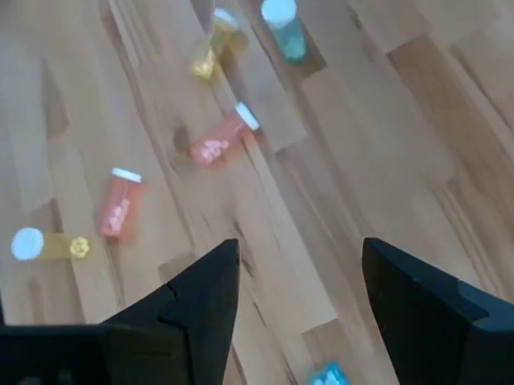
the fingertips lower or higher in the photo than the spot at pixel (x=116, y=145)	Lower.
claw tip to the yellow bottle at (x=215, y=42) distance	28.5 cm.
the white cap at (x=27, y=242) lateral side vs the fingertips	Left.
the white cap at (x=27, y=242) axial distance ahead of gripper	15.7 cm.
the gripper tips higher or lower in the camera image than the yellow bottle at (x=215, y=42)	Lower.
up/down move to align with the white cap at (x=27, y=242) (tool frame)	Down: 8.4 cm.
